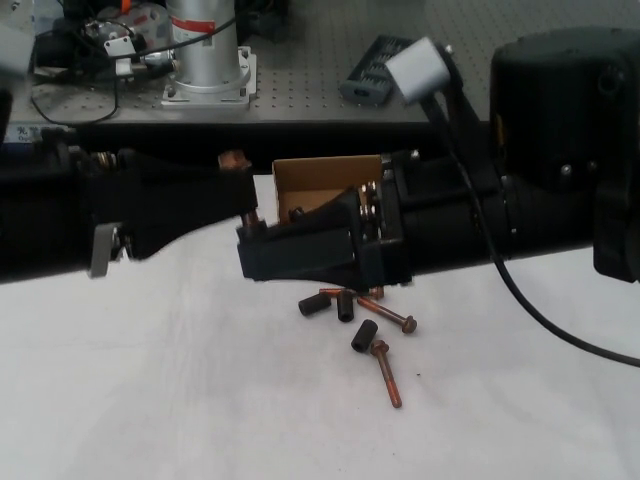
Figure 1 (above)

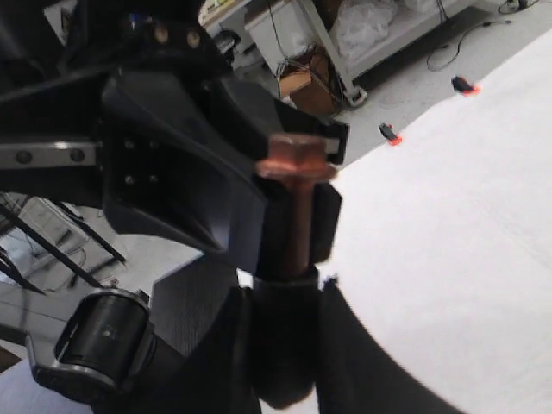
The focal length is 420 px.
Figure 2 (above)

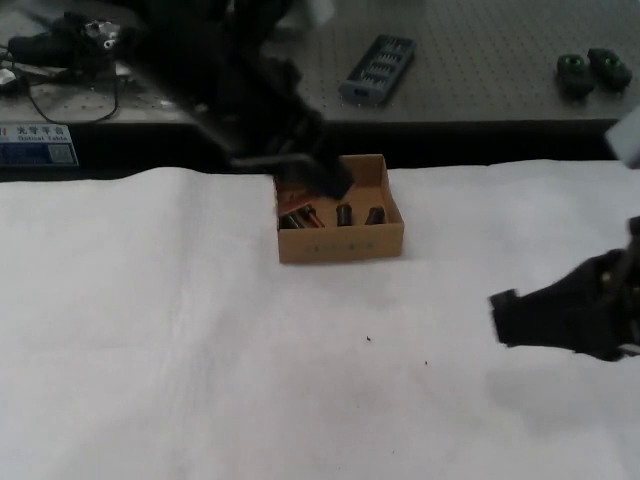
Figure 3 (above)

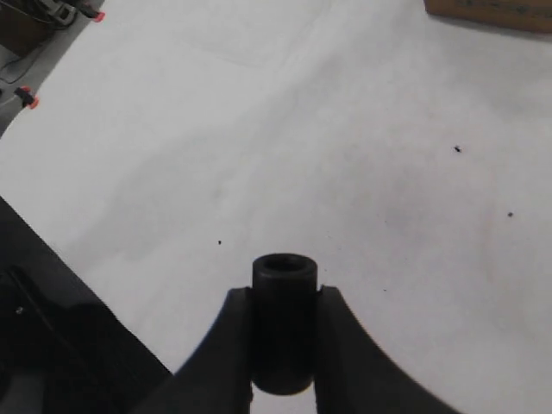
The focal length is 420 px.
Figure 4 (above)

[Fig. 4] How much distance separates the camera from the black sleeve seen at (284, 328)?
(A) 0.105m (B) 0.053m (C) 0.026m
A
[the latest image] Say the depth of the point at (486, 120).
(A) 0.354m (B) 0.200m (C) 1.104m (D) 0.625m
A
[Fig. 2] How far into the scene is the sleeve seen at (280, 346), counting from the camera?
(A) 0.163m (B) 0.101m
B
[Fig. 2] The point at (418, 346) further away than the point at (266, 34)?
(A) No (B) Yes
A
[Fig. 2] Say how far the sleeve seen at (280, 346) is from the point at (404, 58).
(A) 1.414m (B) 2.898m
B
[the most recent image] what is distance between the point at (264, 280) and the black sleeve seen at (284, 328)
0.013m.
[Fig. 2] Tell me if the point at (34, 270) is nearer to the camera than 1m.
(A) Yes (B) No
B
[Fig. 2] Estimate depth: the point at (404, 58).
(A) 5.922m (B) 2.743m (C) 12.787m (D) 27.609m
B
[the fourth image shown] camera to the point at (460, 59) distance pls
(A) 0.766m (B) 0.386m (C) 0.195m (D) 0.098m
B
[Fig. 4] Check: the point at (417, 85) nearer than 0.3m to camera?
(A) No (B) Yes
A
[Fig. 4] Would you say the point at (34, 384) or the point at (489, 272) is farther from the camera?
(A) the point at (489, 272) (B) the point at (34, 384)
B
